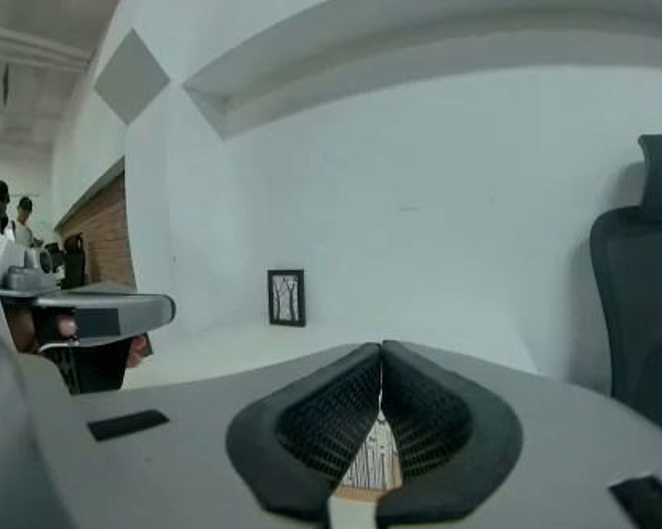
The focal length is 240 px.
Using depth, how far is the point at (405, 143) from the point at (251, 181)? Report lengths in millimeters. about 455 mm
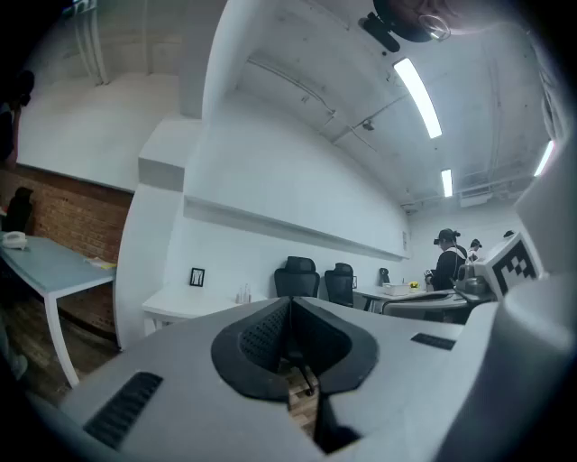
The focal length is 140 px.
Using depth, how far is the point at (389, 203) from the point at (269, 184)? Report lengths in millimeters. about 3246 mm
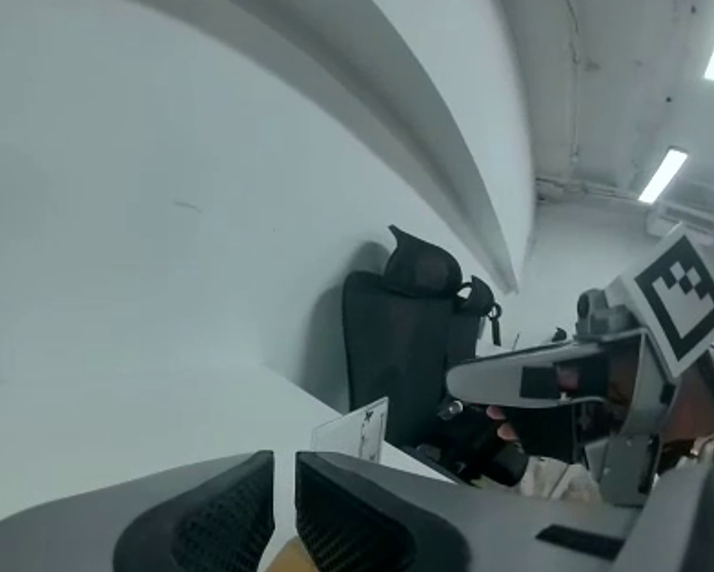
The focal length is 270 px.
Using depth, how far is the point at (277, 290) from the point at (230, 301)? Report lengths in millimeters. about 110 mm
